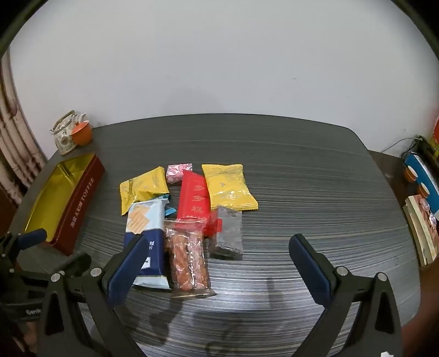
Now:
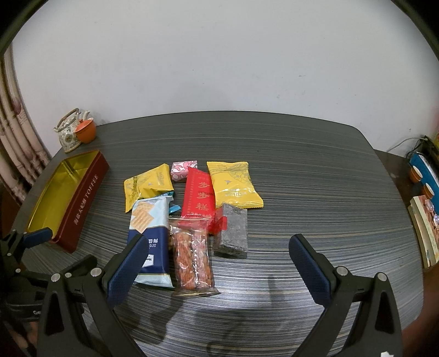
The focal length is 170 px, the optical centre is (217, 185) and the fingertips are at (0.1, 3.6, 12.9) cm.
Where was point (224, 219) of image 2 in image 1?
[219, 221]
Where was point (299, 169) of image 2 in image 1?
[293, 171]
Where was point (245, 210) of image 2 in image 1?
[240, 212]
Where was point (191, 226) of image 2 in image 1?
[187, 228]
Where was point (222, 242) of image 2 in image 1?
[217, 244]
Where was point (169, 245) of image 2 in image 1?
[166, 247]
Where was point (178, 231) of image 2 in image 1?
[174, 233]
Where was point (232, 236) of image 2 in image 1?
[227, 238]
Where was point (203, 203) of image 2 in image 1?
[198, 206]
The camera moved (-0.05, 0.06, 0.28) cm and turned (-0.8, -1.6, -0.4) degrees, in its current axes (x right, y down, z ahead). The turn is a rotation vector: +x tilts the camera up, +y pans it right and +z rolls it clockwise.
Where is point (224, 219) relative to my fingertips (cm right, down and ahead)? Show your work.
Same point in image 1: (219, 221)
Lens distortion: small
Without the rotation = (219, 221) rotated by (0.8, 1.6, 0.4) degrees = (223, 219)
Shift in x = 223 - 224 = -1 px, too small to triangulate
Estimated depth ≈ 19.5 cm
Right of the camera = (x - centre x) × depth / focal length = (224 - 217) × 19.5 / 170 = 0.8 cm
Down from the camera = (y - centre y) × depth / focal length = (219 - 185) × 19.5 / 170 = 3.9 cm
Offset = (right, down, depth) - fingertips = (0.8, 3.9, 19.5) - (0.1, 3.6, 12.9) = (0.7, 0.3, 6.6) cm
Between the fingers? no
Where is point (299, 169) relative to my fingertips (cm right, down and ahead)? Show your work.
Same point in image 1: (293, 171)
Lens distortion: small
Without the rotation = (293, 171) rotated by (0.8, 1.6, 0.4) degrees = (299, 169)
Shift in x = 299 - 299 = 0 px, too small to triangulate
Estimated depth ≈ 28.9 cm
Right of the camera ≈ 15.2 cm
Down from the camera ≈ -3.0 cm
Offset = (right, down, depth) - fingertips = (15.2, -3.0, 28.9) - (0.1, 3.6, 12.9) = (15.1, -6.6, 16.0) cm
Between the fingers? no
